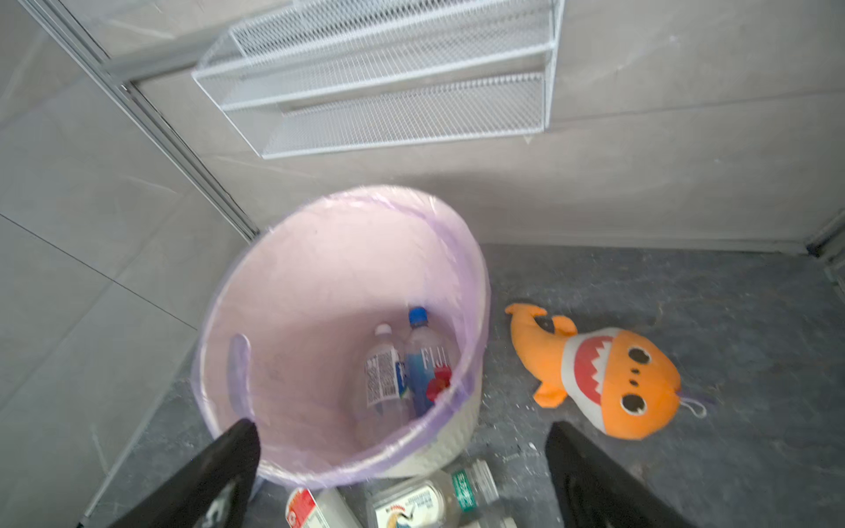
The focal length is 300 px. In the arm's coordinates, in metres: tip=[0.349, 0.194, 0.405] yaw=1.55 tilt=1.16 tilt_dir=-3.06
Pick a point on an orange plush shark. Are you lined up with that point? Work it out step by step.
Orange plush shark: at (608, 379)
Going straight down, the gripper lands at: (471, 497)
Offset right in the image: about 0.178 m
Offset up in the image: about 0.098 m
Image right, in the arm's axes = (cos(yaw), sin(yaw)) = (cos(1.55), sin(1.55)) = (0.021, 1.000)
Image up, in the arm's axes = (-sin(yaw), cos(yaw)) = (-1.000, 0.021)
Move = offset right * image right + offset up * image up = 0.178 * (0.021, 1.000) + 0.098 * (-1.000, 0.021) = (-0.094, 0.180) m
Target = tip + move = (0.349, 0.194) + (-0.094, 0.180) = (0.255, 0.374) m
Distance to move = sqrt((-0.094)^2 + 0.180^2) = 0.203 m
Lined up (within 0.02 m)? 0.203 >= 0.02, so no
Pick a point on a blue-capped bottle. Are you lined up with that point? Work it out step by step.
Blue-capped bottle: at (423, 361)
Going straight down, the gripper lands at: (471, 497)
Offset right in the image: about -0.051 m
Offset up in the image: about 0.163 m
Image right, in the arm's axes = (cos(yaw), sin(yaw)) = (cos(1.55), sin(1.55)) = (0.021, 1.000)
Image up, in the arm's axes = (-sin(yaw), cos(yaw)) = (-1.000, 0.021)
Move = offset right * image right + offset up * image up = -0.051 * (0.021, 1.000) + 0.163 * (-1.000, 0.021) = (-0.164, -0.048) m
Target = tip + move = (0.349, 0.194) + (-0.164, -0.048) = (0.185, 0.146) m
Distance to move = sqrt((-0.164)^2 + (-0.048)^2) = 0.171 m
Lined up (within 0.02 m)? 0.171 >= 0.02, so no
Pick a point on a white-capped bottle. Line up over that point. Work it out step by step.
White-capped bottle: at (384, 374)
Going straight down, the gripper lands at: (471, 497)
Offset right in the image: about -0.108 m
Offset up in the image: about 0.142 m
Image right, in the arm's axes = (cos(yaw), sin(yaw)) = (cos(1.55), sin(1.55)) = (0.021, 1.000)
Image up, in the arm's axes = (-sin(yaw), cos(yaw)) = (-1.000, 0.021)
Move = offset right * image right + offset up * image up = -0.108 * (0.021, 1.000) + 0.142 * (-1.000, 0.021) = (-0.144, -0.105) m
Target = tip + move = (0.349, 0.194) + (-0.144, -0.105) = (0.205, 0.089) m
Distance to move = sqrt((-0.144)^2 + (-0.105)^2) = 0.178 m
Lined up before the move (within 0.02 m)? 0.178 >= 0.02, so no
